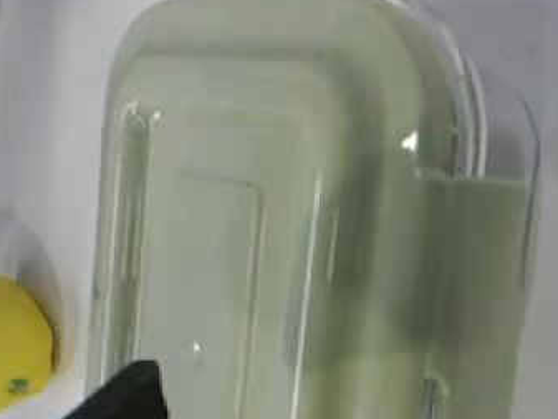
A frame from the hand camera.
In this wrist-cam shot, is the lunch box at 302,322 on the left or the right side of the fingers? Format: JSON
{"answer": "left"}
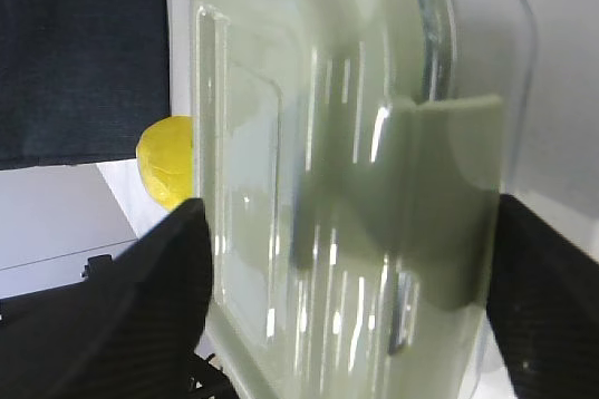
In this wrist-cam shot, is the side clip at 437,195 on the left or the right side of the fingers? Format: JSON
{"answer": "right"}
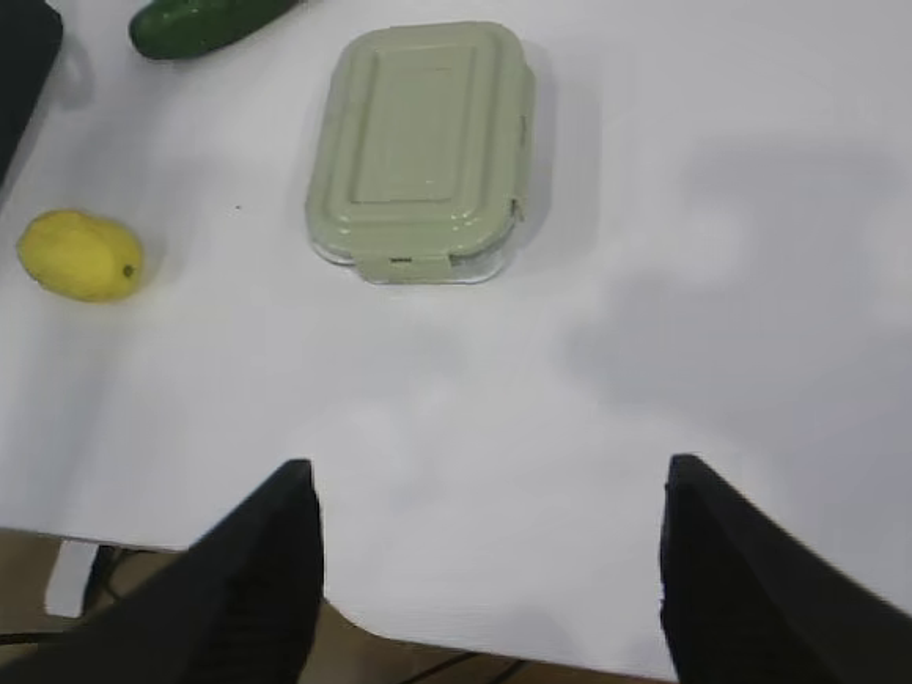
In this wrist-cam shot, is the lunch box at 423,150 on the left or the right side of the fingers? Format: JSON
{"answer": "left"}
